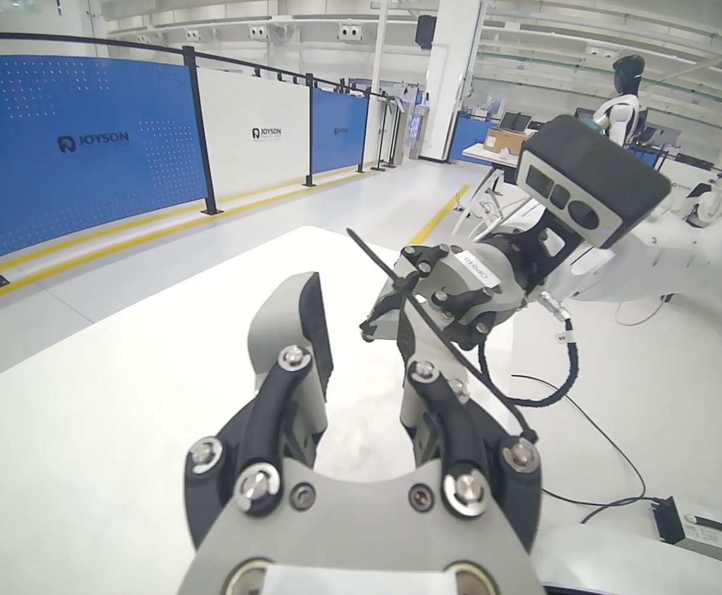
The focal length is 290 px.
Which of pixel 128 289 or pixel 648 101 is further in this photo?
pixel 648 101

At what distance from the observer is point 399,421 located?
0.351m

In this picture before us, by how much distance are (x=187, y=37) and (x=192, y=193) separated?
4.724 meters

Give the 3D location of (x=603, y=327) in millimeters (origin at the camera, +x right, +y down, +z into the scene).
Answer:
(1549, 194, 1748)

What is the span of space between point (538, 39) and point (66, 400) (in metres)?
6.588

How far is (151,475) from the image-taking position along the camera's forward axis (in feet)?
0.870

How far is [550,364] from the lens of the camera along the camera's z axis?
57.96 inches

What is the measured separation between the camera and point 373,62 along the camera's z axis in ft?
15.755

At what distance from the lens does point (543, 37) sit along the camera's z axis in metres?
4.101

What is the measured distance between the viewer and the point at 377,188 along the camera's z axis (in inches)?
154.09

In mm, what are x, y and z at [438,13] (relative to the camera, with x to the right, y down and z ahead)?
(1223, -4550, 4268)

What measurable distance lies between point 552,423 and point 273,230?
7.503 ft

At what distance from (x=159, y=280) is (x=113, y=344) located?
1.547 m

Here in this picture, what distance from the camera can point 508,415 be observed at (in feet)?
1.245

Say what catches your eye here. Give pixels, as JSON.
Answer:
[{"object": "zip tie", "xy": [450, 342]}]

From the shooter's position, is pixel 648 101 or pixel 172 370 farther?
pixel 648 101

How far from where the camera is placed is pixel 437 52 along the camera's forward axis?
4.436 meters

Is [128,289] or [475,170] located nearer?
[128,289]
